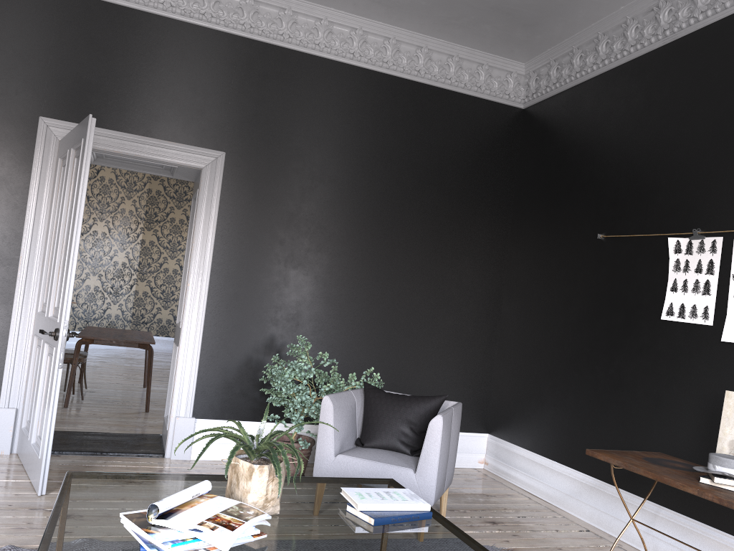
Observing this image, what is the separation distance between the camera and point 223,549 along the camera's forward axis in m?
1.83

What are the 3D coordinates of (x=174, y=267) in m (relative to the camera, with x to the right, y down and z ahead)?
(-4.19, -0.46, 13.83)

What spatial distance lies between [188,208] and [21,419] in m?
9.63

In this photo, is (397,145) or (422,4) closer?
(422,4)

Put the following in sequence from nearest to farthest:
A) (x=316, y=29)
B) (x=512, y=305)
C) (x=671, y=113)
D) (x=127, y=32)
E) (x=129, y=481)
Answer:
(x=129, y=481)
(x=671, y=113)
(x=127, y=32)
(x=316, y=29)
(x=512, y=305)

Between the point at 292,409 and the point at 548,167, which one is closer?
the point at 292,409

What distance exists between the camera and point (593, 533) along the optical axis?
14.6ft

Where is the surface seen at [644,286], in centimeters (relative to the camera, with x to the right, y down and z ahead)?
(196, -1, 450)

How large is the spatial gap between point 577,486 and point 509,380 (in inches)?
50.4

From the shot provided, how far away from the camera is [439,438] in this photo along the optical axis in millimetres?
3755

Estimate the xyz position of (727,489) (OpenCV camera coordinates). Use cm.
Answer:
(171, 95, 301)

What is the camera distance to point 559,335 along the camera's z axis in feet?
17.5

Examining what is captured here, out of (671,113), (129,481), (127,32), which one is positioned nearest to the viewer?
(129,481)

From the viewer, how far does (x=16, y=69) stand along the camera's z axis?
4749 millimetres

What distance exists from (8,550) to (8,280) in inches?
93.1

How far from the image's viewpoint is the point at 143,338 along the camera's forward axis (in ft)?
24.2

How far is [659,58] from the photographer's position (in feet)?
15.2

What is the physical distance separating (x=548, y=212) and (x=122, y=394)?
5.50m

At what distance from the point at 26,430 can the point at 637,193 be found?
4776 millimetres

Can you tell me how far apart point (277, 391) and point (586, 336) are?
8.08ft

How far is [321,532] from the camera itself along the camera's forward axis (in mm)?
2219

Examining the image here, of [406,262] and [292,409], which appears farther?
[406,262]

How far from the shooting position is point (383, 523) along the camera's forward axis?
7.77ft
